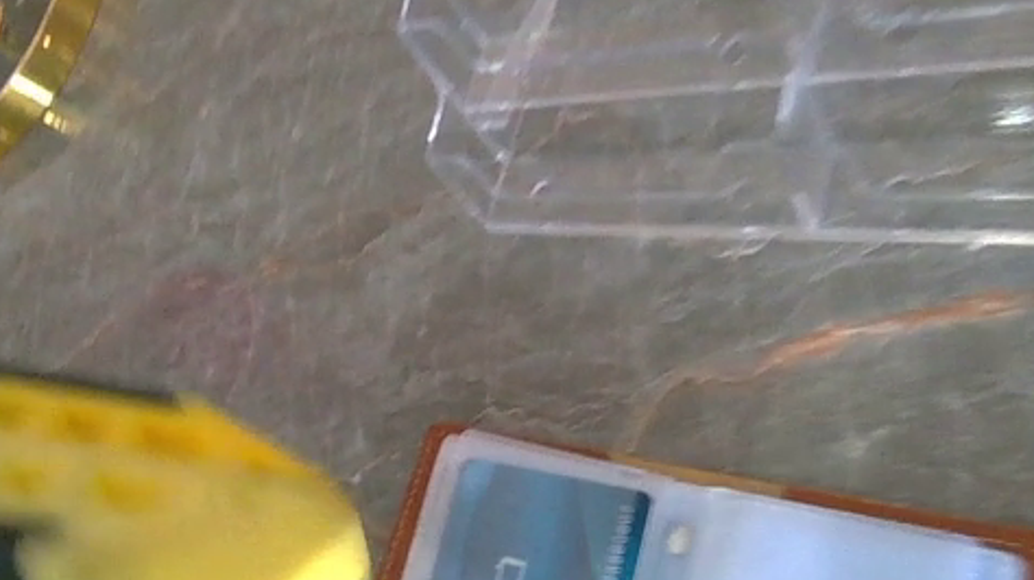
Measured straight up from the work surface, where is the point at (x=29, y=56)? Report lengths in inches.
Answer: 0.7 in
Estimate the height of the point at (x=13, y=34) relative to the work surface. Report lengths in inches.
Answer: 0.8 in
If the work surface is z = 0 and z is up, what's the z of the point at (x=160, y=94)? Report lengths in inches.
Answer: 0.0 in
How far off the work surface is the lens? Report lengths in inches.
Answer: 7.0 in
